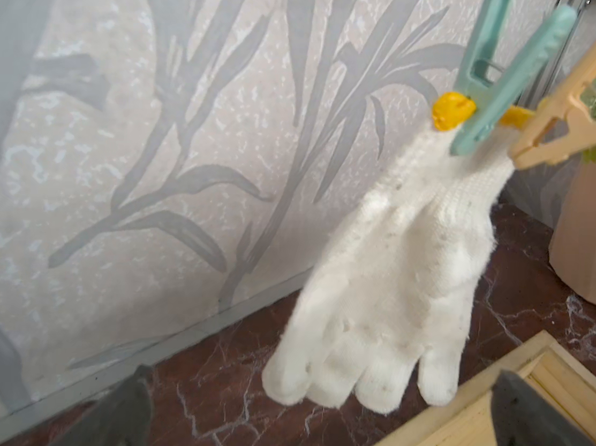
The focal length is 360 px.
<question>How wide should I open the fingers to get around the glove at (381, 315) in centimeters? Just the number.</question>
<answer>7.8</answer>
